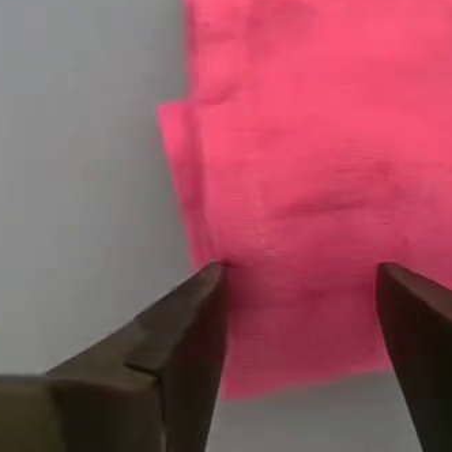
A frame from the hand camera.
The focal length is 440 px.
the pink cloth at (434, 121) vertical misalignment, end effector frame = up: 1.4 in
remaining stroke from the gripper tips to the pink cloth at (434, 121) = 1.2 in
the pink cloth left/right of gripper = right
